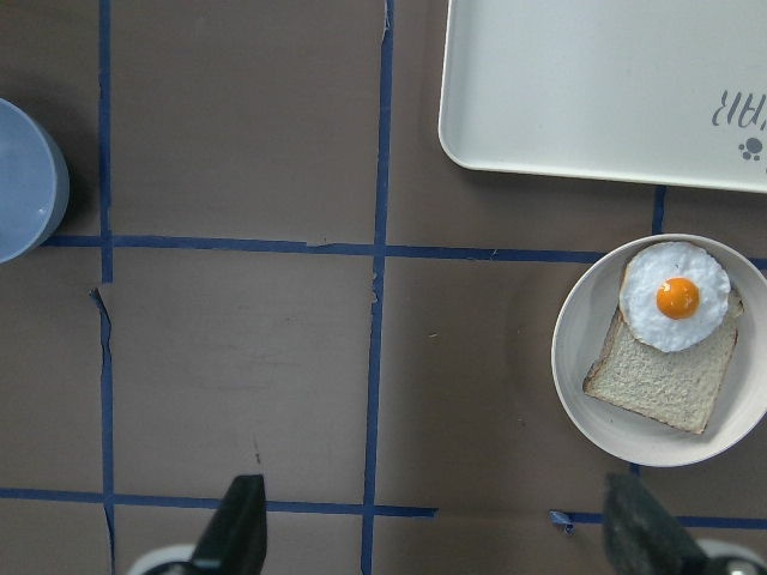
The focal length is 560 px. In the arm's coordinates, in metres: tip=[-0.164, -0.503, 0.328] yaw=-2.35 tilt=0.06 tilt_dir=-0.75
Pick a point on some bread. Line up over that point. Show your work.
Bread: at (669, 388)
Going straight down, the gripper lands at: (404, 334)
Error right in the image: about 0.225 m
Error up in the image: about -0.049 m
Image right, in the arm's axes = (cos(yaw), sin(yaw)) = (cos(-2.35), sin(-2.35)) = (-0.703, -0.711)
Image up, in the arm's axes = (-sin(yaw), cos(yaw)) = (0.711, -0.703)
Move = error right * image right + error up * image up = 0.225 * (-0.703, -0.711) + (-0.049) * (0.711, -0.703) = (-0.193, -0.126) m
Target = tip + move = (-0.164, -0.503) + (-0.193, -0.126) = (-0.357, -0.629) m
Length of the move = sqrt((-0.193)^2 + (-0.126)^2) = 0.230 m
Lined up before the move (within 0.02 m)? 0.230 >= 0.02, so no
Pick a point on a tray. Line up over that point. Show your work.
Tray: at (624, 90)
Going straight down, the gripper lands at: (404, 334)
Error right in the image: about 0.191 m
Error up in the image: about 0.205 m
Image right, in the arm's axes = (cos(yaw), sin(yaw)) = (cos(-2.35), sin(-2.35)) = (-0.703, -0.711)
Image up, in the arm's axes = (-sin(yaw), cos(yaw)) = (0.711, -0.703)
Move = error right * image right + error up * image up = 0.191 * (-0.703, -0.711) + 0.205 * (0.711, -0.703) = (0.011, -0.280) m
Target = tip + move = (-0.164, -0.503) + (0.011, -0.280) = (-0.153, -0.783) m
Length of the move = sqrt(0.011^2 + (-0.280)^2) = 0.280 m
Lined up before the move (within 0.02 m)? 0.280 >= 0.02, so no
